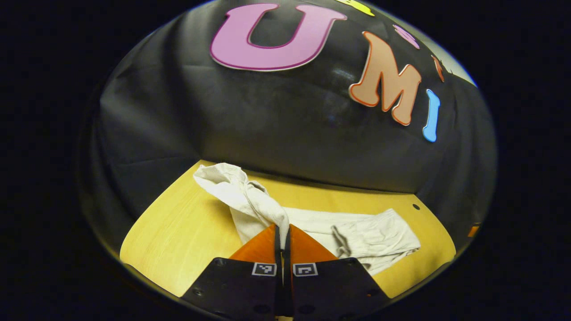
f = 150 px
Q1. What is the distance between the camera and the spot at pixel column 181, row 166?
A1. Roughly 42.4 cm.

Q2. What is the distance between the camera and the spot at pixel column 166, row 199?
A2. Roughly 25.6 cm.

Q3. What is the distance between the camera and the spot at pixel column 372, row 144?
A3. Roughly 37.0 cm.

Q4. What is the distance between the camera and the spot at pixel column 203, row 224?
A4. Roughly 23.9 cm.

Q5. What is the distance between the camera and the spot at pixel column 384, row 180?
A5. Roughly 46.3 cm.

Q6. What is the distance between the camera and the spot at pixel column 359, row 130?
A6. Roughly 34.5 cm.

